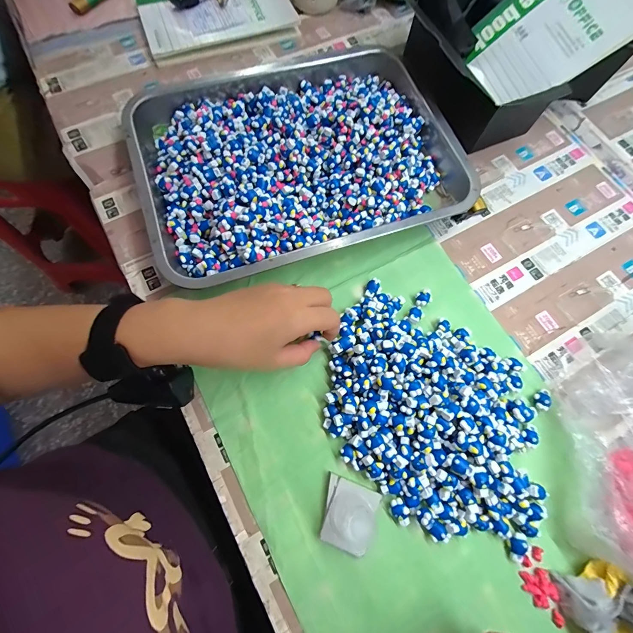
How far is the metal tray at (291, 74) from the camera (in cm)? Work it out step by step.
Edges: (141, 212), (445, 122)
Physical size ≈ 36.9 cm
Apparent size = √((445 − 141)² + (212 − 122)²) = 317 px
Focal length ≈ 320 px
Distance from the camera = focal length × physical size / apparent size = 320 × 36.9 / 317 = 37.2 cm
